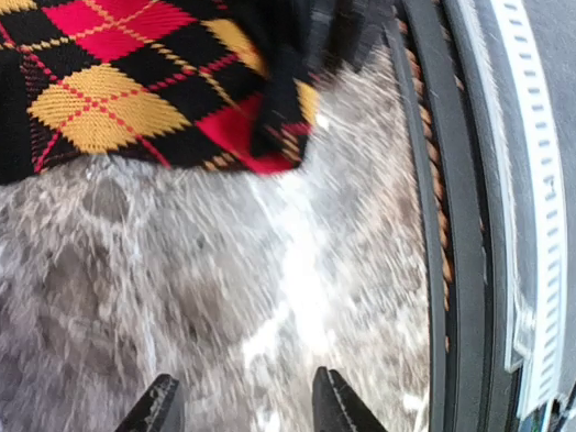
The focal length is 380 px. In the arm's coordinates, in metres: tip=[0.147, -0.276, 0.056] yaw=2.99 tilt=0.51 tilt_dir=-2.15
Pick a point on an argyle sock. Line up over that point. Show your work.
Argyle sock: pixel (37, 67)
Spot straight below the gripper: (221, 335)
Offset right in the picture: about -0.068 m
Offset up in the picture: about 0.101 m
Picture right, in the arm's axes = (cos(yaw), sin(yaw)) = (cos(2.99), sin(2.99)) = (-0.989, 0.151)
Picture up, in the arm's axes = (-sin(yaw), cos(yaw)) = (-0.151, -0.989)
Move = offset right * picture right + offset up * picture up = -0.068 * (-0.989, 0.151) + 0.101 * (-0.151, -0.989) = (0.052, -0.110) m
Target = tip + move = (0.147, -0.276) + (0.052, -0.110) = (0.199, -0.386) m
Distance to move = sqrt(0.052^2 + (-0.110)^2) = 0.122 m
Lined up already (within 0.02 m)? 0.122 >= 0.02, so no
